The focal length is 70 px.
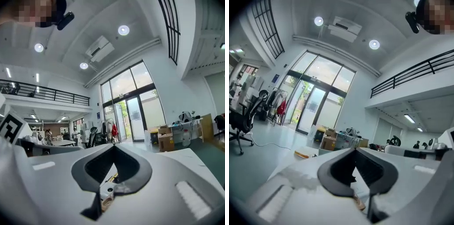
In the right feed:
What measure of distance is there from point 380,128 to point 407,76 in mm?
3171

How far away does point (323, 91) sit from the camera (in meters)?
3.39

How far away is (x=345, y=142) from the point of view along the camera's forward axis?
238.2cm

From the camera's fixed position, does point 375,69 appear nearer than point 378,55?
No

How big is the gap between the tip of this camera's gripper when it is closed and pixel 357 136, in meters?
2.73

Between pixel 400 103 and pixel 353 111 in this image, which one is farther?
pixel 353 111

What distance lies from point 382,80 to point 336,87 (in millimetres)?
2594

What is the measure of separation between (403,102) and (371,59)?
3182 millimetres

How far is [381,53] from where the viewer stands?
244.6 centimetres

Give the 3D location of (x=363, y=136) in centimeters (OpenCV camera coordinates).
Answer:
(117.7, 128.8, 333.3)

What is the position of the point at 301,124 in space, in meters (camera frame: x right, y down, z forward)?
(-1.972, 0.556, 3.057)

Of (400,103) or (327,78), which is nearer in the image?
(400,103)

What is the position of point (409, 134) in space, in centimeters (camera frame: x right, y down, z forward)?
(506.7, 169.6, 332.3)

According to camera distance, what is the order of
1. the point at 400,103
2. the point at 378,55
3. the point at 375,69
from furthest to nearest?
1. the point at 375,69
2. the point at 378,55
3. the point at 400,103

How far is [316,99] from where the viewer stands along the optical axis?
10.805ft

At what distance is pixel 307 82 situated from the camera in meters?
3.29

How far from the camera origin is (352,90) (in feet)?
11.36

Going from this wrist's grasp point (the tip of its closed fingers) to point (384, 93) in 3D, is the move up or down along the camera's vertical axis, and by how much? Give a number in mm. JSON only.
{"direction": "up", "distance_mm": 867}

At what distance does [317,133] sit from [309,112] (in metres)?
1.09

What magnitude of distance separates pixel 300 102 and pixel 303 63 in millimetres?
2349

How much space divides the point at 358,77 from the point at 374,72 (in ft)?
3.93

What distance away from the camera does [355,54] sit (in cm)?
313.5

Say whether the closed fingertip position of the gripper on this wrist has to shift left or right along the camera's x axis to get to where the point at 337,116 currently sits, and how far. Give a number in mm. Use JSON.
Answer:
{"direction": "left", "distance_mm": 217}

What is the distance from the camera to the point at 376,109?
11.898ft

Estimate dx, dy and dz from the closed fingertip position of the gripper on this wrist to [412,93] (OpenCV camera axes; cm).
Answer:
(190.7, -61.0, 108.4)

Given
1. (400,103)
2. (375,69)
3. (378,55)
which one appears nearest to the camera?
(400,103)

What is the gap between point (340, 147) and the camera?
7.654 feet
